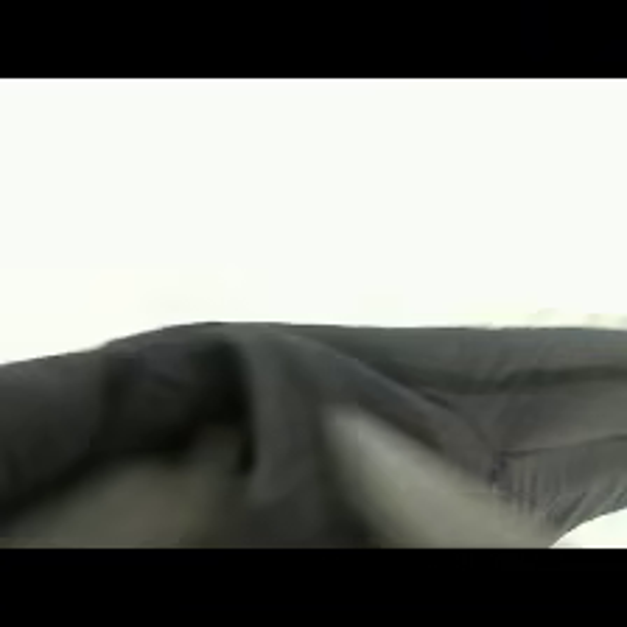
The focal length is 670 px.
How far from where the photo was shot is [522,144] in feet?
0.987

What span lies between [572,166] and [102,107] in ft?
0.860

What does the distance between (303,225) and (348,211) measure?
2.2 centimetres

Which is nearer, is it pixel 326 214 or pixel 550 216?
pixel 326 214

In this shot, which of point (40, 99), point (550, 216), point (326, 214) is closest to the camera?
point (40, 99)

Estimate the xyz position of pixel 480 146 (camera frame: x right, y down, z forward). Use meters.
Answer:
(0.078, -0.073, 0.278)

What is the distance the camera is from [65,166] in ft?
0.526

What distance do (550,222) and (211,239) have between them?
0.711 ft

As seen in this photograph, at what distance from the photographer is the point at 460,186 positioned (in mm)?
278

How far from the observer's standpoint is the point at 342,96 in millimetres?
214

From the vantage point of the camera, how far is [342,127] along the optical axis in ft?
0.718

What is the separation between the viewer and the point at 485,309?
1.075 feet

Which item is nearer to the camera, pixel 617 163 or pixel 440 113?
pixel 440 113

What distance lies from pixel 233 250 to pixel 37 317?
62 millimetres

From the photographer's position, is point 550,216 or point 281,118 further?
point 550,216

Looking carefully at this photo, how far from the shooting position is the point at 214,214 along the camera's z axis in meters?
0.195

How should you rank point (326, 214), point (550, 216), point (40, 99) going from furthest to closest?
1. point (550, 216)
2. point (326, 214)
3. point (40, 99)

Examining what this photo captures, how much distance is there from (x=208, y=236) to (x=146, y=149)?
0.033m

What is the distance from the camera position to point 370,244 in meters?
0.249

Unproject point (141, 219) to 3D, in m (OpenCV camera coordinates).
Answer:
(-0.040, -0.028, 0.179)

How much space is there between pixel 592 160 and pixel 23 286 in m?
0.304

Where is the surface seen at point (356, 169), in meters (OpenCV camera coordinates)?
(0.022, -0.053, 0.231)

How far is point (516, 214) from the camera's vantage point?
1.044 ft
